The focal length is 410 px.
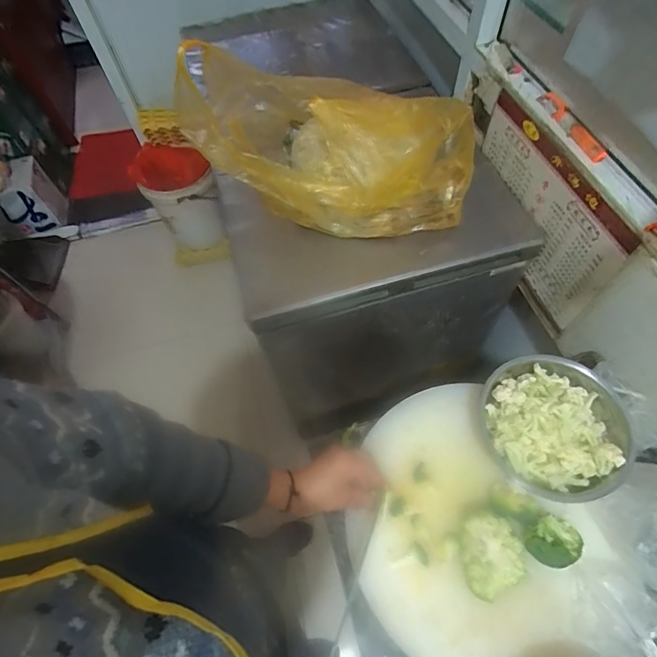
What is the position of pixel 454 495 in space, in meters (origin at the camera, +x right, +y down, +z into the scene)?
(0.171, 0.226, 0.560)

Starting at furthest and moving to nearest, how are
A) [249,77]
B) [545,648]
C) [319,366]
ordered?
[319,366] → [249,77] → [545,648]

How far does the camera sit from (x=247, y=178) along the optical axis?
0.67 meters

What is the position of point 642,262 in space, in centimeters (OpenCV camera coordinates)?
(46.6, -9.7, 61.2)

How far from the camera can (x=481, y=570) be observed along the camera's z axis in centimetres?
48.1

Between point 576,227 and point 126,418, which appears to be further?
point 576,227

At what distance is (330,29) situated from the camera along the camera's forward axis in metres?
1.17

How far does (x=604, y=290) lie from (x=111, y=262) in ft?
6.34

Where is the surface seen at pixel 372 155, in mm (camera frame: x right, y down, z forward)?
(63, -249, 594)

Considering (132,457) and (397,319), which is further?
(397,319)

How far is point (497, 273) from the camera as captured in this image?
83.9 centimetres

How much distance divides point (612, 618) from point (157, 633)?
1.698 ft

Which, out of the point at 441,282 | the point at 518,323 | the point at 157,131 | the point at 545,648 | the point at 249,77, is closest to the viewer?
the point at 545,648

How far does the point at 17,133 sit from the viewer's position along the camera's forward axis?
169.6cm

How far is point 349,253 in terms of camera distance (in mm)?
829

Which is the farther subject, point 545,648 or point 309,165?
point 309,165

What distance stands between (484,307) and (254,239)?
54.9 cm

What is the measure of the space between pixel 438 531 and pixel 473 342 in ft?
2.09

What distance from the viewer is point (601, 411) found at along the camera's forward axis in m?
0.57

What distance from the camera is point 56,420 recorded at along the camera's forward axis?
0.30 metres

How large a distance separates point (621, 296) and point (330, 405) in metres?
0.75

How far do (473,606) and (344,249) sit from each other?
24.04 inches

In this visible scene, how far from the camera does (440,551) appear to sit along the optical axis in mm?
510
